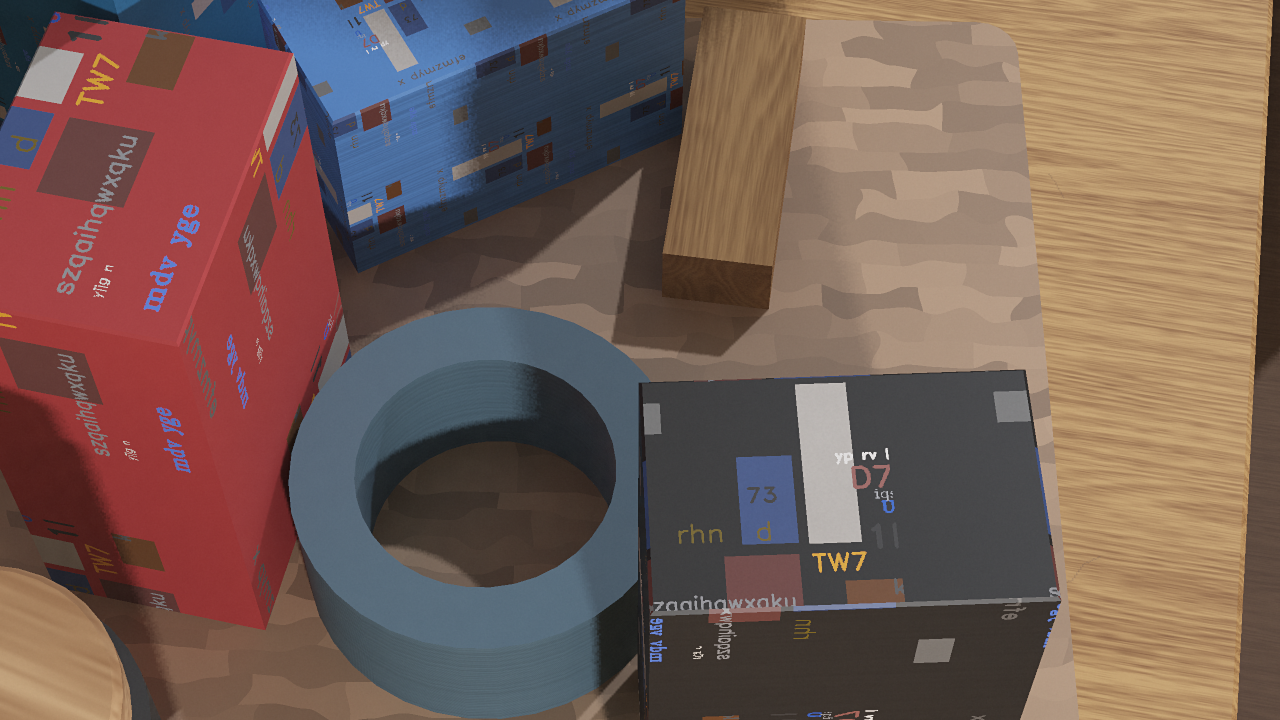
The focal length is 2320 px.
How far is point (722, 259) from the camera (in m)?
0.740
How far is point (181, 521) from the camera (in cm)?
64.6
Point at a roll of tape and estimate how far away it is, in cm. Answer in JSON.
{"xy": [430, 415], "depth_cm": 70.9}
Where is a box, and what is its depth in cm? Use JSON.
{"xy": [841, 548], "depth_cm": 53.1}
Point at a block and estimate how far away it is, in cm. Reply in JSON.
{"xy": [734, 159], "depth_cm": 76.2}
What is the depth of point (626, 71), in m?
0.754
